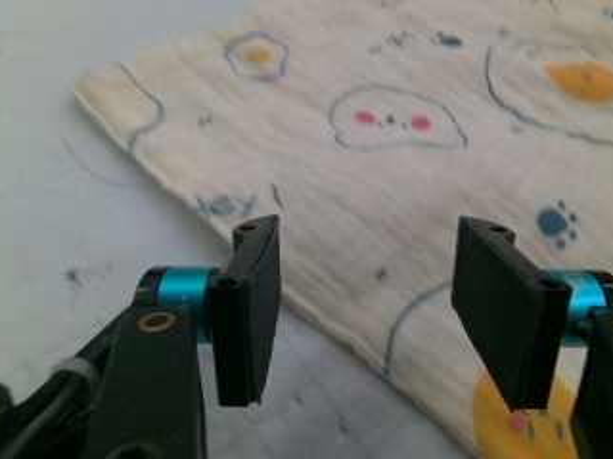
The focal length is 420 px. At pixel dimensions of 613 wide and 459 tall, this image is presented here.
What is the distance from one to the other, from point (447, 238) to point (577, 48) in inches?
6.19

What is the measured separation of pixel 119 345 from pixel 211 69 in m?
0.148

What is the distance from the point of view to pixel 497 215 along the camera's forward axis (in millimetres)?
153

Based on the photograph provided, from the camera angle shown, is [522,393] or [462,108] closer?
[522,393]

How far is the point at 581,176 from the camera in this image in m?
0.167

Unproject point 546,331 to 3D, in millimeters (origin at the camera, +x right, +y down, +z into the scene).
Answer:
(41, 17, 68)

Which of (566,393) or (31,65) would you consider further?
(31,65)

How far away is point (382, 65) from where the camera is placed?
0.193 metres

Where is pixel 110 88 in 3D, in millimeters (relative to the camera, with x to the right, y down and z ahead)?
(-78, -56, 170)

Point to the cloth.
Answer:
(418, 144)

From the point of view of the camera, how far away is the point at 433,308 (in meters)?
0.131

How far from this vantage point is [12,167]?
147 millimetres

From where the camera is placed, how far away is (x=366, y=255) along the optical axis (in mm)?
140

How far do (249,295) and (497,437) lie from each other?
3.44 inches

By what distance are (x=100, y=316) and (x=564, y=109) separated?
0.685ft

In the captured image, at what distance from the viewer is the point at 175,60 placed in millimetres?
182

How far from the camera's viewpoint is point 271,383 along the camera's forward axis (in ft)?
0.381
